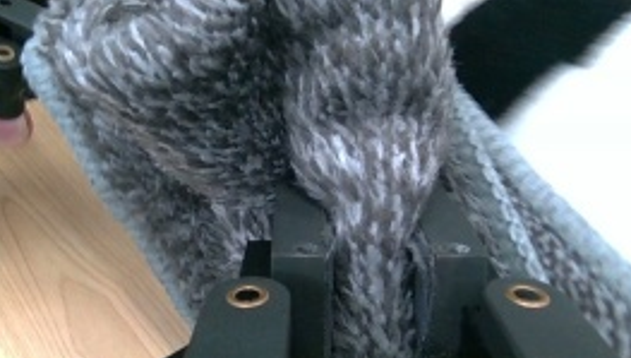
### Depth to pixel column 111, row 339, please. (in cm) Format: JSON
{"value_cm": 21.4}

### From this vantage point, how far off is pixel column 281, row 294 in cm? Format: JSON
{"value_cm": 7.2}

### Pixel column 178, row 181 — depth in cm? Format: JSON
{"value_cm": 10.8}

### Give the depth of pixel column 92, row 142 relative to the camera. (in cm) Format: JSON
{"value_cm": 11.0}

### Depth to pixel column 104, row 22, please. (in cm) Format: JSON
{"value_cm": 9.1}

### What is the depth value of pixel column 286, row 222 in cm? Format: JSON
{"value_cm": 8.6}

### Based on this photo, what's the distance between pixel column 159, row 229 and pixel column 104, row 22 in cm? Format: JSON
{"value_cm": 4.7}

